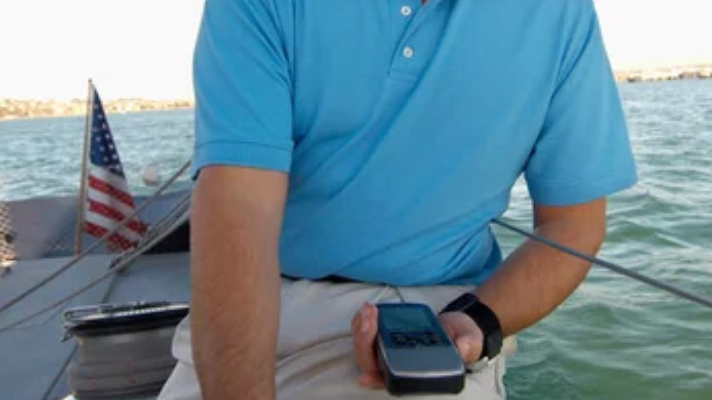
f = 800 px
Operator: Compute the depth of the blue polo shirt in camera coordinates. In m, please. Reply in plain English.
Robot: From the viewpoint of this photo, the blue polo shirt is 0.896 metres away.
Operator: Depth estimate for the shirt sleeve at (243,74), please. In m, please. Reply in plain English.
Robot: The shirt sleeve at (243,74) is at a depth of 0.850 metres.
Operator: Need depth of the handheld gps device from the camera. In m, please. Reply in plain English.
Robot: Seen from the camera, the handheld gps device lies at a depth of 0.690 metres.
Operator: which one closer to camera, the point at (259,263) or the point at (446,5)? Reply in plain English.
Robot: Comparing the point at (259,263) with the point at (446,5), the nearer to the camera is the point at (259,263).
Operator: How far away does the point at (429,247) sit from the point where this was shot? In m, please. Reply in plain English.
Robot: The distance between the lens and the point at (429,247) is 0.911 metres.
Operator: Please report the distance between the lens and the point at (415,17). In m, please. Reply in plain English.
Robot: The image puts the point at (415,17) at a depth of 0.915 metres.
